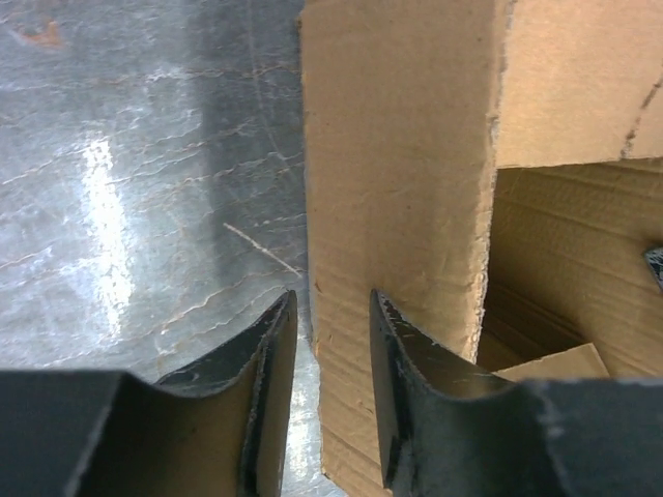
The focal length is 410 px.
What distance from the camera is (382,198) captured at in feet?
0.492

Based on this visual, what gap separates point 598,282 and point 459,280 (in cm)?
16.5

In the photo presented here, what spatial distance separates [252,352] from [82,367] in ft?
0.778

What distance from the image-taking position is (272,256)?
28.8 centimetres

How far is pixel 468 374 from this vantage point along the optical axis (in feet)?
0.253

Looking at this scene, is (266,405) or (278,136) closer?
(266,405)

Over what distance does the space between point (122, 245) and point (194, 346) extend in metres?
0.087

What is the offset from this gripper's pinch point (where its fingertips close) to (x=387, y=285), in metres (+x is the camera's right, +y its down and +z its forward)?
(0.022, -0.006, 0.008)

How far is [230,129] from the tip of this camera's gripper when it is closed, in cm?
15.2

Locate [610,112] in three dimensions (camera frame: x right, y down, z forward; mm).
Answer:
(93, -47, 136)

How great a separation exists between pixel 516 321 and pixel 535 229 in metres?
0.075

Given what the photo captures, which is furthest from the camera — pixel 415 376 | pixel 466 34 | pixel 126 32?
pixel 126 32

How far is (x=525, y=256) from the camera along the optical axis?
0.989ft

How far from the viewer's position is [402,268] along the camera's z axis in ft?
0.492

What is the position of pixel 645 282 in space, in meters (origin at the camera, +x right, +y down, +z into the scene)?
(0.170, 0.018, 0.222)

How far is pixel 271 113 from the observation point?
0.256m

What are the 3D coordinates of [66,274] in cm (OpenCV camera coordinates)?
(-16.5, 1.5, 24.4)

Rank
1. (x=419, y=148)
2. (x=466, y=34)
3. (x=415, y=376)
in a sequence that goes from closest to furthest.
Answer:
(x=415, y=376) < (x=466, y=34) < (x=419, y=148)

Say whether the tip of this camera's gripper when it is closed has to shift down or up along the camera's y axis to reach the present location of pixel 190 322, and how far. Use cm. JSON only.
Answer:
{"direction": "down", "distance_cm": 3.2}

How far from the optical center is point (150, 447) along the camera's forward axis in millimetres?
38

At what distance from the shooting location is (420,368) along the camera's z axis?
0.265 ft

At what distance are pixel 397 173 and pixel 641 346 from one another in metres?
0.193

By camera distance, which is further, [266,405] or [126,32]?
[126,32]

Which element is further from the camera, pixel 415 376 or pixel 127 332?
pixel 127 332

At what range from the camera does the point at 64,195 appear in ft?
0.754

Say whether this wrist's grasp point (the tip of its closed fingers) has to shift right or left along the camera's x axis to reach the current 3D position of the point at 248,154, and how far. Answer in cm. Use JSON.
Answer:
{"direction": "left", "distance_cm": 5.5}

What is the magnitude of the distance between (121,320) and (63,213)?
0.076 metres
